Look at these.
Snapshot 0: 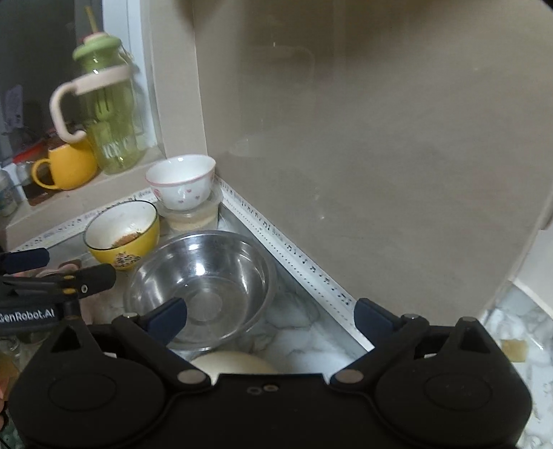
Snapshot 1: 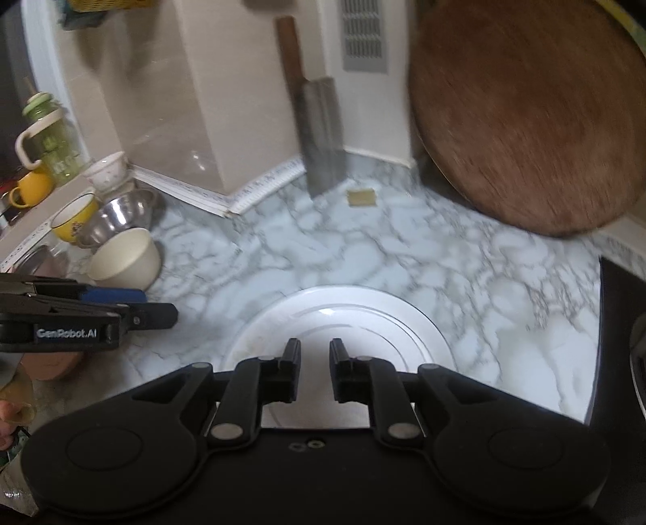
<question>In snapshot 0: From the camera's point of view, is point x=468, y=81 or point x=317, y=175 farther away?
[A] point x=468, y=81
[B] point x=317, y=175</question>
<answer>B</answer>
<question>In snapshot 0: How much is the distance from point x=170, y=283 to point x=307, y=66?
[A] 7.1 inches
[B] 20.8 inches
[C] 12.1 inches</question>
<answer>C</answer>
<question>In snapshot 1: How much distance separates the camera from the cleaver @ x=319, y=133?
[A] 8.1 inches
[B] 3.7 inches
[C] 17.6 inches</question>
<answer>C</answer>
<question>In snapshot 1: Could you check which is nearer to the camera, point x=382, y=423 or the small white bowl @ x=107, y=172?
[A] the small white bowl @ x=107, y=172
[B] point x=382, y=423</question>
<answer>B</answer>
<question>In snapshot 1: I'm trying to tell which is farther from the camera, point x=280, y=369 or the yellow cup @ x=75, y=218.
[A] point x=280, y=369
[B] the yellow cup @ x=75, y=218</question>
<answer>B</answer>
